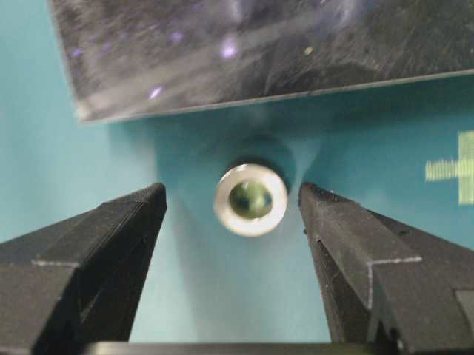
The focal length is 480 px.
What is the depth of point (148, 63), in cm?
13.0
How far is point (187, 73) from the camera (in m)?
0.130
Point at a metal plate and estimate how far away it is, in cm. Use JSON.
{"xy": [259, 52], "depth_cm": 12.6}
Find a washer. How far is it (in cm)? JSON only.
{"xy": [251, 200], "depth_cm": 16.7}
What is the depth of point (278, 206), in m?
0.161
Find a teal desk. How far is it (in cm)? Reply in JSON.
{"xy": [223, 296], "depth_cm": 18.5}
